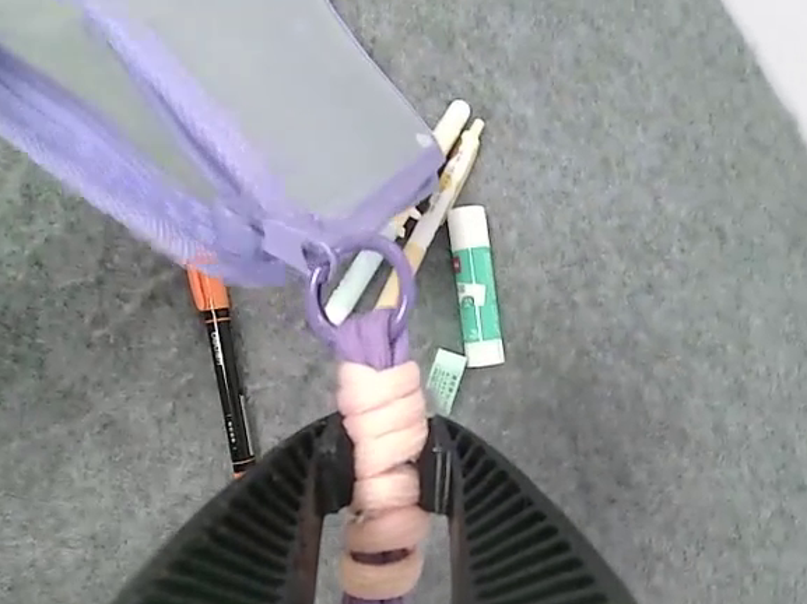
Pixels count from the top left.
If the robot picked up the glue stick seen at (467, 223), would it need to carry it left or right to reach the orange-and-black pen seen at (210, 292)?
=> left
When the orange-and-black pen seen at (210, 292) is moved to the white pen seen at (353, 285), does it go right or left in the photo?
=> right
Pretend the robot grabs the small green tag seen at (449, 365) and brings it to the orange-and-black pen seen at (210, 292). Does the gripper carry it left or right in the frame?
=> left
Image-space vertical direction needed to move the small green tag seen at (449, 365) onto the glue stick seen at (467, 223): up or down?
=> up
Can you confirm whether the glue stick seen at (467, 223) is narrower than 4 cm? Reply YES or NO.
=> YES
